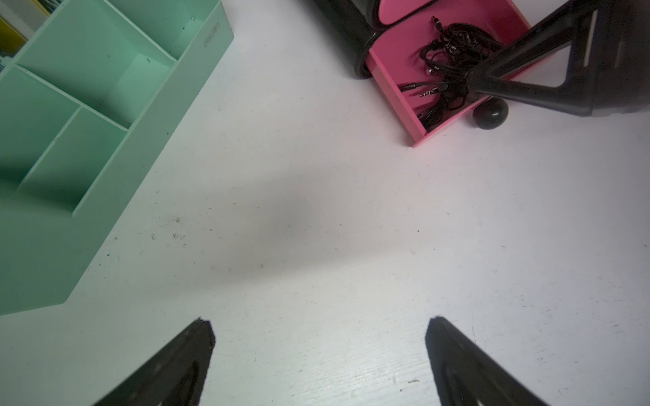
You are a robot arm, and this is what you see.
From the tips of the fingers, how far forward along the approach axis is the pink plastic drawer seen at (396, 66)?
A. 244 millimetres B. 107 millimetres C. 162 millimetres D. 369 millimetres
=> A
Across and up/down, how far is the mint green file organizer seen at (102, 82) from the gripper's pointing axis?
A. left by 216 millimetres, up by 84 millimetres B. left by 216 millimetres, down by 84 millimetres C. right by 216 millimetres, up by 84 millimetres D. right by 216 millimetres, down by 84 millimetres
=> A
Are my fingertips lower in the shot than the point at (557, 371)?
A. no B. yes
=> A
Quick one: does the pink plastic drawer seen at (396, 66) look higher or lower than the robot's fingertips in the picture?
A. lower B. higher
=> B
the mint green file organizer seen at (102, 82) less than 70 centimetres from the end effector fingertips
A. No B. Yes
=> B
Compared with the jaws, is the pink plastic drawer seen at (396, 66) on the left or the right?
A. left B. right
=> B
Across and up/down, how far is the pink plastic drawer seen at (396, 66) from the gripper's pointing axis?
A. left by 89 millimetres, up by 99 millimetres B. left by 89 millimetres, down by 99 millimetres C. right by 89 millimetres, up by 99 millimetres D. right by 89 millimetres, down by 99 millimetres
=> C
